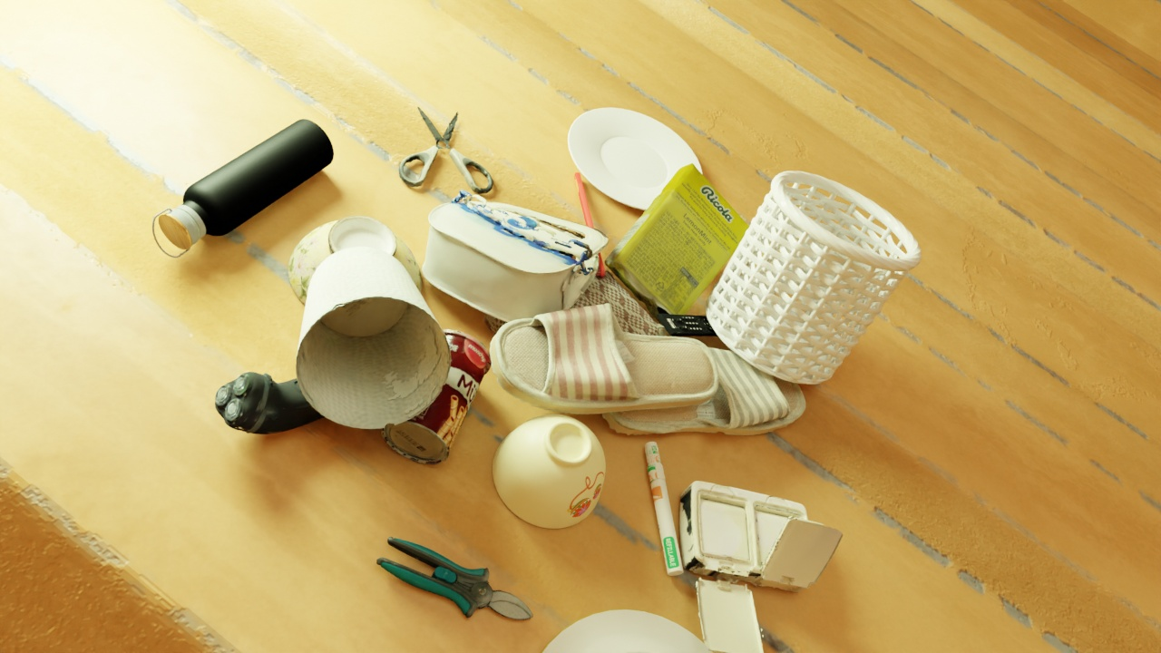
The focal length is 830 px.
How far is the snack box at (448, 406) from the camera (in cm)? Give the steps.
Endpoints: (479, 342), (406, 458)
Physical size ≈ 13.7 cm
Size in the image = √((479 - 406)² + (458 - 342)²) = 137 px
Distance from the camera = focal length · physical size / size in the image = 830 · 13.7 / 137 = 83.0 cm
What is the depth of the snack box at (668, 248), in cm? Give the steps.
Endpoints: (719, 194), (638, 294)
Physical size ≈ 16.2 cm
Size in the image = √((719 - 638)² + (294 - 194)²) = 129 px
Distance from the camera = focal length · physical size / size in the image = 830 · 16.2 / 129 = 104.2 cm
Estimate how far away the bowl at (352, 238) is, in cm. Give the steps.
Endpoints: (288, 273), (415, 258)
Physical size ≈ 14.0 cm
Size in the image = √((415 - 288)² + (273 - 258)²) = 128 px
Distance from the camera = focal length · physical size / size in the image = 830 · 14.0 / 128 = 90.8 cm
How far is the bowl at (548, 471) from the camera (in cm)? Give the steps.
Endpoints: (548, 415), (548, 529)
Physical size ≈ 11.4 cm
Size in the image = 529 - 415 = 114 px
Distance from the camera = focal length · physical size / size in the image = 830 · 11.4 / 114 = 83.0 cm
